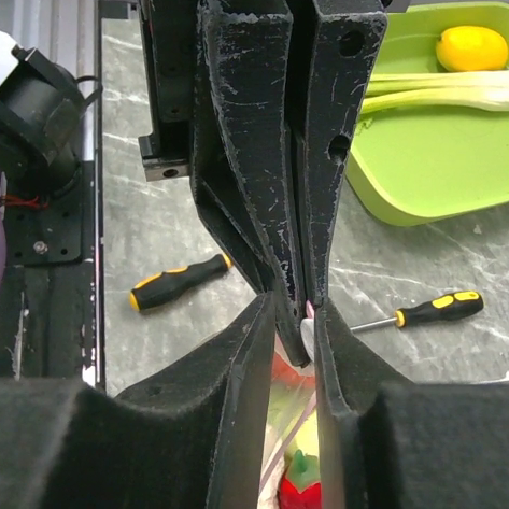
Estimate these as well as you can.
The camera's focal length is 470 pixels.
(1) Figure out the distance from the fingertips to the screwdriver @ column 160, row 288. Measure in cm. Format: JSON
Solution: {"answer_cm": 32.0}
